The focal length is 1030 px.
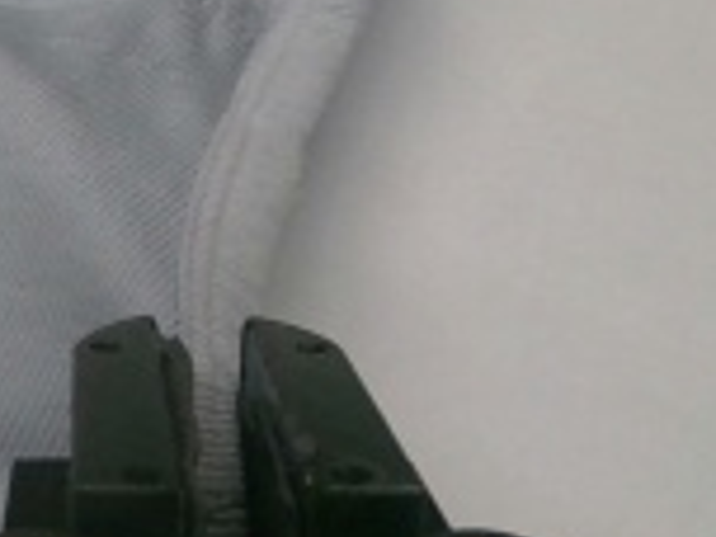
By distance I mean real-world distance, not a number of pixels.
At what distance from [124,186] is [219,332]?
0.040 metres

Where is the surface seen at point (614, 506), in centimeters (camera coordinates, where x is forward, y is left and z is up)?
(16.6, -3.8, -3.6)

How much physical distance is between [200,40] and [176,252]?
5.3 cm

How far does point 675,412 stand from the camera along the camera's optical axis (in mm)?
180

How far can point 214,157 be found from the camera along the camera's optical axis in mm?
179

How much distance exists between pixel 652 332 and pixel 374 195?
53mm

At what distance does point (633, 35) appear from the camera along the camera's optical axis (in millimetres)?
243

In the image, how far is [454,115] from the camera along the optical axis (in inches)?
8.54

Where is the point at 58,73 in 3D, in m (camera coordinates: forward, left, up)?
(0.194, 0.057, 0.038)

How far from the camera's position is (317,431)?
0.087 metres

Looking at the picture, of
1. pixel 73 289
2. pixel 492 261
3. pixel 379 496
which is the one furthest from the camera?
pixel 492 261

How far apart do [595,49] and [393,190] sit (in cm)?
6.4

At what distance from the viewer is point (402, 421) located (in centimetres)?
16.8

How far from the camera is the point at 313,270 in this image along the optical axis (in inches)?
7.26

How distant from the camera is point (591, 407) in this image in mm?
177

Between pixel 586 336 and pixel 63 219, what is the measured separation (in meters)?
0.091

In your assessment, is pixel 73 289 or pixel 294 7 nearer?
pixel 73 289

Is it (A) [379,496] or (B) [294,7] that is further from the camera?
(B) [294,7]

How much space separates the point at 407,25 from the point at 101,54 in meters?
0.069

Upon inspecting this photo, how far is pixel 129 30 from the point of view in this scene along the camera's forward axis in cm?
20.3

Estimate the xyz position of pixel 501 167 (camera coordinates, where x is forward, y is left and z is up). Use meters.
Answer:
(0.209, -0.026, 0.019)

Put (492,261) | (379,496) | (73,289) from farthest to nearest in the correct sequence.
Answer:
(492,261), (73,289), (379,496)

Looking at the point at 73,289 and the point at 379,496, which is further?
the point at 73,289
